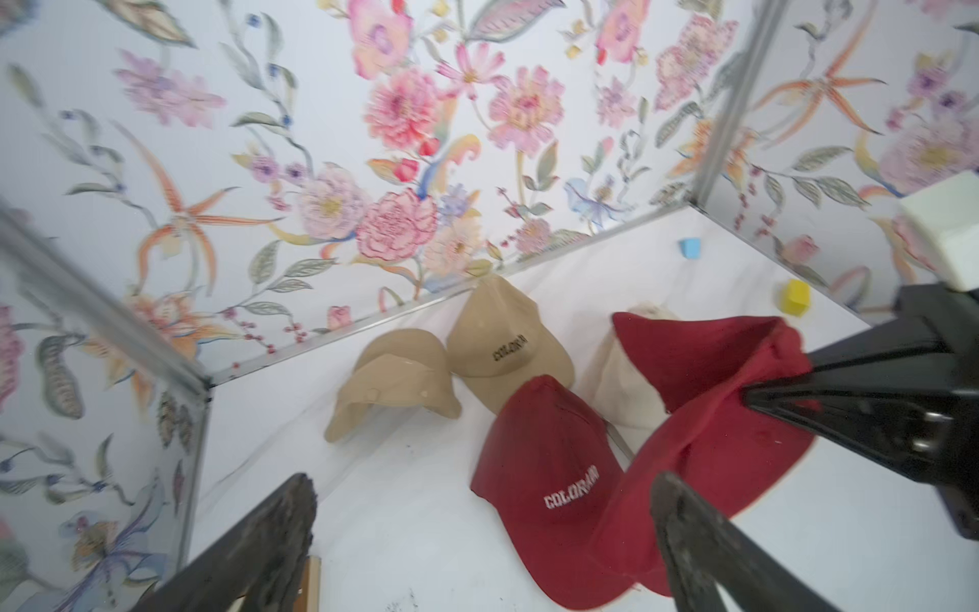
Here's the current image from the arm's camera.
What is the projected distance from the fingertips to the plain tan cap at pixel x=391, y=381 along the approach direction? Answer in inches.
12.3
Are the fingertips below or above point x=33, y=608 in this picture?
above
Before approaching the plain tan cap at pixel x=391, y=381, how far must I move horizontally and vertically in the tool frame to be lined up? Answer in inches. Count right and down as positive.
-5.1, 8.8
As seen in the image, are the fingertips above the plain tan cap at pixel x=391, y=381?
no
